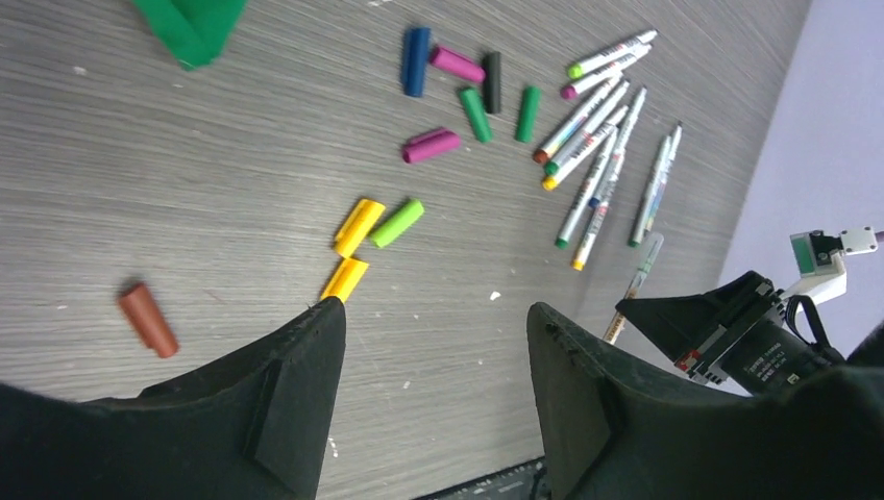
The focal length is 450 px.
> Need depth of the yellow cap located at [366, 213] from the camera.
Approximately 285 mm.
> Need depth of the brown cap located at [137, 302] from the camera.
Approximately 219 mm.
> How far laterally do the gripper fingers have to travel to be aligned with the yellow cap located at [366, 213]?
45 mm left.
> Must the end effector translate rightward to align with the brown cap located at [137, 302]? True or false?
False.
